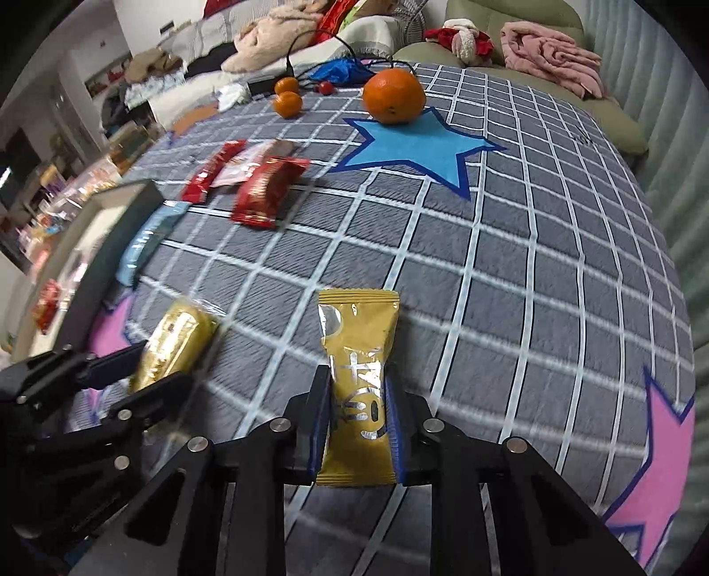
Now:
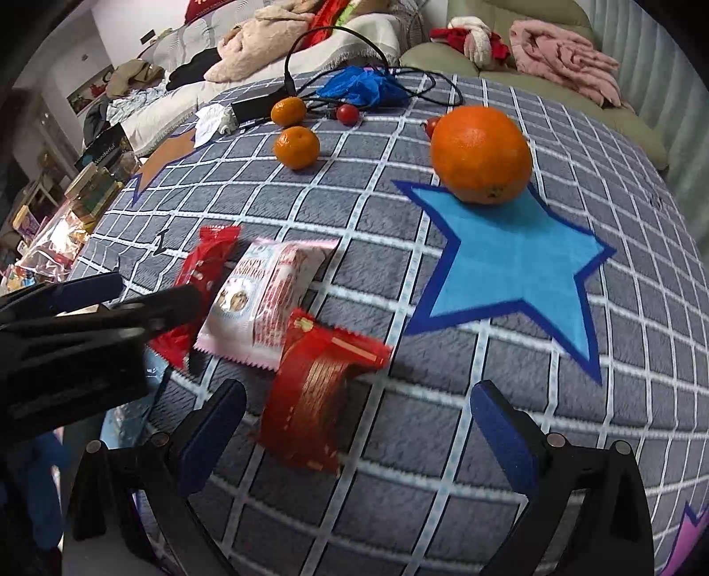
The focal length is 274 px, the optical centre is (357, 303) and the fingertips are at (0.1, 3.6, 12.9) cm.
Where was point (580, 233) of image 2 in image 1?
[472, 138]
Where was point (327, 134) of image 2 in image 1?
[310, 99]
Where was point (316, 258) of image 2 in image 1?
[288, 147]
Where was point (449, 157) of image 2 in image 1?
[368, 95]
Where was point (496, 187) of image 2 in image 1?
[393, 107]
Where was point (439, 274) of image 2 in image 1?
[355, 151]
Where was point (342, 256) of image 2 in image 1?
[303, 149]
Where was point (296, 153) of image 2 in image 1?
[285, 107]
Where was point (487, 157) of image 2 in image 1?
[385, 90]
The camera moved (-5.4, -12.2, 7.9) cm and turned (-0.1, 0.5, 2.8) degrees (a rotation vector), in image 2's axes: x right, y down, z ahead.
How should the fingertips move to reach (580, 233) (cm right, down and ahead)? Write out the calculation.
Match in image 1: (472, 138)
Lens distortion: too large to triangulate
Depth ≈ 14.2 cm
Right of the camera ≈ 15.9 cm
Down from the camera ≈ -5.0 cm
Offset = (right, down, depth) − fingertips = (15.9, -5.0, 14.2) − (0.1, 3.6, 12.9) = (15.8, -8.6, 1.3) cm
Would the fingertips close on that exact spot? no
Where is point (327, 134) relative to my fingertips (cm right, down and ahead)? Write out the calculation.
Match in image 1: (310, 99)
Lens distortion: too large to triangulate
Depth ≈ 22.0 cm
Right of the camera ≈ -2.8 cm
Down from the camera ≈ -15.8 cm
Offset = (right, down, depth) − fingertips = (-2.8, -15.8, 22.0) − (0.1, 3.6, 12.9) = (-2.9, -19.4, 9.1) cm
Would the fingertips close on that exact spot? no
